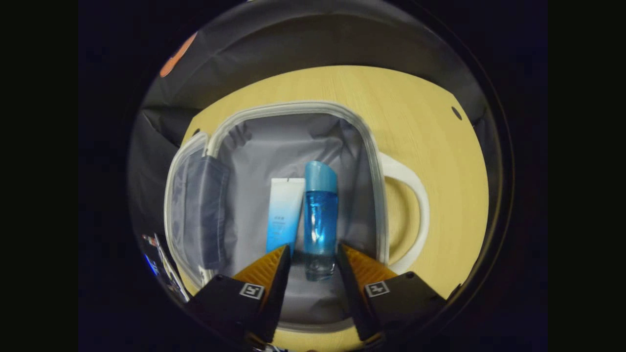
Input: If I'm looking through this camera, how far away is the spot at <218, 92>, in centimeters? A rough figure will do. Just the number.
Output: 41
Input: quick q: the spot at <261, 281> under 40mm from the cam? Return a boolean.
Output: False
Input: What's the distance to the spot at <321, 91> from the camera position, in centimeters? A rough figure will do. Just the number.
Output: 30
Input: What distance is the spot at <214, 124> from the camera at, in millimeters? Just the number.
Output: 324
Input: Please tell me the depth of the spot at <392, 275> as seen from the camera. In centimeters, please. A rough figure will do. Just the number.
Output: 7
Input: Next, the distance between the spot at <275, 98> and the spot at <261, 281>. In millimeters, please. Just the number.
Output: 382
